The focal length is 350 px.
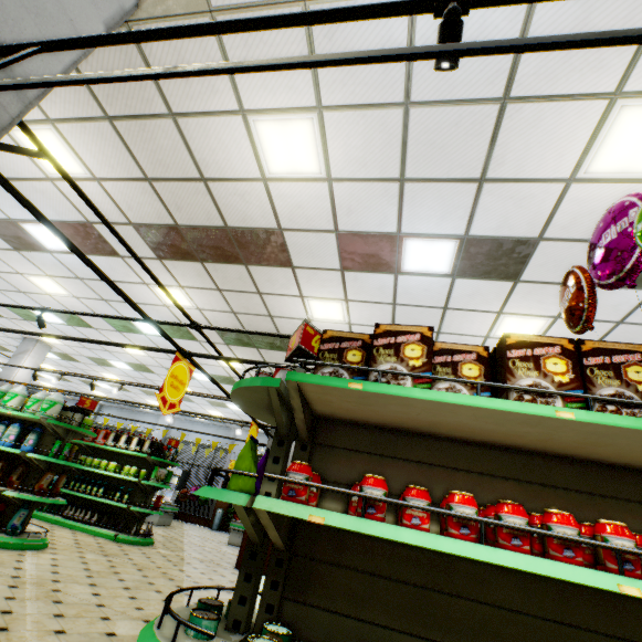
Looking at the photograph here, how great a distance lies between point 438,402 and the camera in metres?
1.65

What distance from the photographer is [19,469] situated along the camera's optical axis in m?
6.13

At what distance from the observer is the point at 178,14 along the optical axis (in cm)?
323

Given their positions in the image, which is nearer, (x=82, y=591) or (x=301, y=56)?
(x=301, y=56)

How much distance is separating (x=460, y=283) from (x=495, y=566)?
4504 mm

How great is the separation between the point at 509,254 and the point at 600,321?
229 centimetres

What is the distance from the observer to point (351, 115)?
3718 mm

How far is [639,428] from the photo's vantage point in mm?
1464

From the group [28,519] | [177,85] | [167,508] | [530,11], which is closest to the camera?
[530,11]

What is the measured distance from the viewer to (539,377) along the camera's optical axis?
1704 millimetres

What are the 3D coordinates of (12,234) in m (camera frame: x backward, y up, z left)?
(-7.01, 1.73, 6.19)

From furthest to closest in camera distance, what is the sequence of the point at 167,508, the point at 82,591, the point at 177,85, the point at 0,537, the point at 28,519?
the point at 167,508 > the point at 28,519 > the point at 0,537 > the point at 82,591 > the point at 177,85

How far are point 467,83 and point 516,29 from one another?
48 cm

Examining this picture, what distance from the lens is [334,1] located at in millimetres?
2942

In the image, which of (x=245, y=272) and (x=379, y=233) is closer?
(x=379, y=233)

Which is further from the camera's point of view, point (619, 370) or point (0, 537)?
point (0, 537)

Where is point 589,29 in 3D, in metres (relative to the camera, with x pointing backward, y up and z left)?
(-2.80, 2.28, -2.10)

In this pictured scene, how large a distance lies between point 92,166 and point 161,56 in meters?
2.26

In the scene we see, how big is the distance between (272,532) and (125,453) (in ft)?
32.3

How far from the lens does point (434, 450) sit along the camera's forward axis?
210 cm

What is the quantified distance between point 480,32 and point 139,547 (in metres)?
10.7

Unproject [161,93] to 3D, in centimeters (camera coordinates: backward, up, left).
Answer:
(-390, 252, 177)

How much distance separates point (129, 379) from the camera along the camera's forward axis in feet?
50.1
